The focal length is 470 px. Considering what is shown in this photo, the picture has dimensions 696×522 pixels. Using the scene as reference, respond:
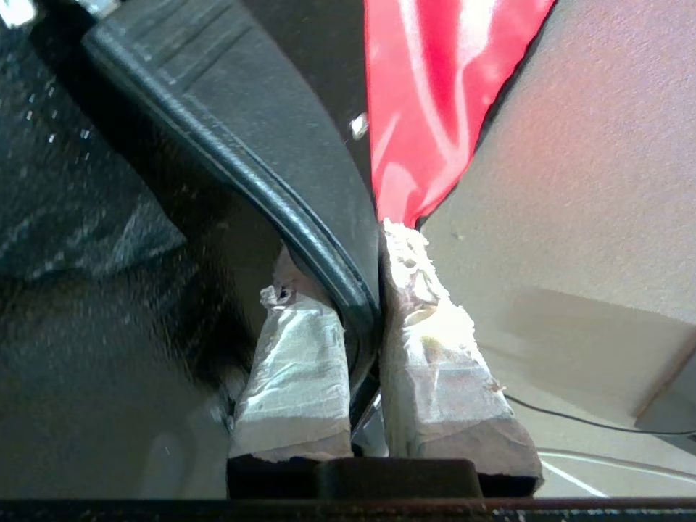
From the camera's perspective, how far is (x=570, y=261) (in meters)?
0.40

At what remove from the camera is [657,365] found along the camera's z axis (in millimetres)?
428

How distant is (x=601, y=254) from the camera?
1.244ft

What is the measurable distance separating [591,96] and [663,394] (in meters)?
0.30

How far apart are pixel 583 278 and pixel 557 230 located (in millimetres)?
53

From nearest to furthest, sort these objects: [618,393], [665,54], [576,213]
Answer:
[665,54] → [576,213] → [618,393]

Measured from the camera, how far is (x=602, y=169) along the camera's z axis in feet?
1.08

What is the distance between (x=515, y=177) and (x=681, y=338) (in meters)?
0.19

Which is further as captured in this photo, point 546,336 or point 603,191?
point 546,336

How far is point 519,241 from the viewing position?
1.361 ft

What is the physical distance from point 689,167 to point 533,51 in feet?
0.39

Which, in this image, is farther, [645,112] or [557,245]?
[557,245]

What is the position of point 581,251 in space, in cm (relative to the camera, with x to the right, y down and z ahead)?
(18.6, -0.8, 38.7)

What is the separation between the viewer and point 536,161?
0.35 m

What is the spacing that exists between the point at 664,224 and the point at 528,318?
0.17m

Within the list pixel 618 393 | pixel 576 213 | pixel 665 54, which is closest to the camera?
pixel 665 54

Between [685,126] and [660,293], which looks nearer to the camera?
[685,126]

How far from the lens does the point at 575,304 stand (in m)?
0.43

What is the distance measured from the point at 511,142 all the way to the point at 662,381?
0.881ft

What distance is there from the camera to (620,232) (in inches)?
14.07

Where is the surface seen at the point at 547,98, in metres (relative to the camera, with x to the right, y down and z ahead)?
(0.130, -0.107, 0.316)

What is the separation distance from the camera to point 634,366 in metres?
0.44

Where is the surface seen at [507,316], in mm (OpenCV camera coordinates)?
(163, 57, 494)
